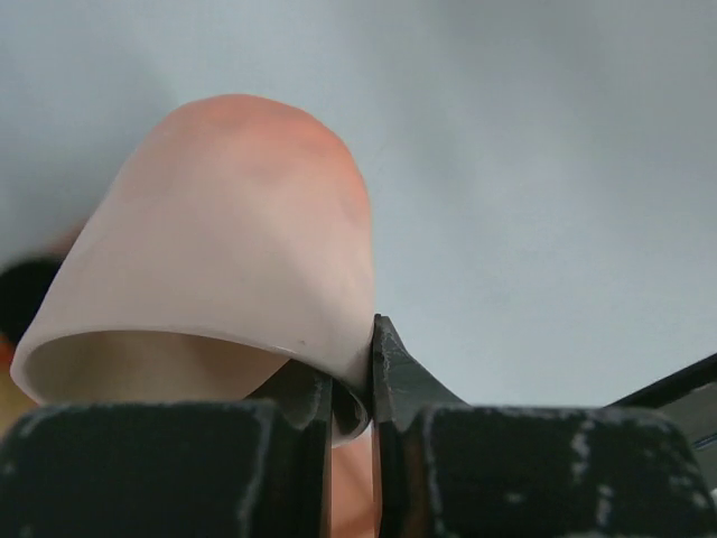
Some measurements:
- the spot at pixel (416, 258) camera distance (centimetres): 35.0
- the spot at pixel (297, 123) depth (centimetres): 13.3
- estimated depth of the spot at pixel (471, 259) (centimetres): 35.4
- distance from the spot at pixel (676, 377) to the spot at pixel (416, 258) (centimetres): 27.7
- the spot at pixel (557, 421) camera depth (centimetres): 3.4
- foreground pick, the spot at pixel (407, 66) vs the spot at pixel (676, 377): spot at pixel (407, 66)
- the spot at pixel (444, 251) range from camera (centimetres): 35.0
